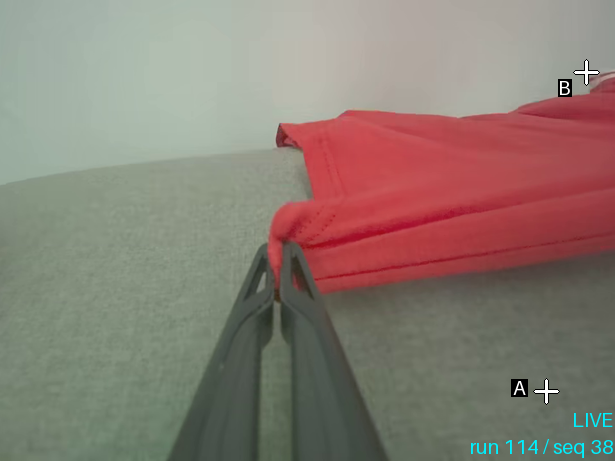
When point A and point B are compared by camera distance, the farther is point B.
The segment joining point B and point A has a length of 51.6 centimeters.
